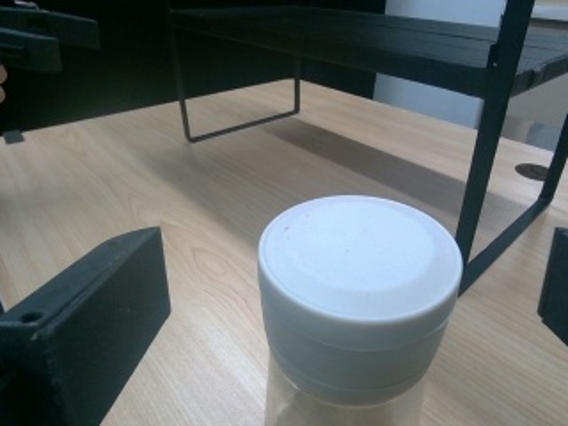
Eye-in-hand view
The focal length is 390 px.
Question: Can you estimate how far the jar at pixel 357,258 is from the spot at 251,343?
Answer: Best guess: 185 mm.

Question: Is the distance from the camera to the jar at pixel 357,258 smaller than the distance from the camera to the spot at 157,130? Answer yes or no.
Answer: yes

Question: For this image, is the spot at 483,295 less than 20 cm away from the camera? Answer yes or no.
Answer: no

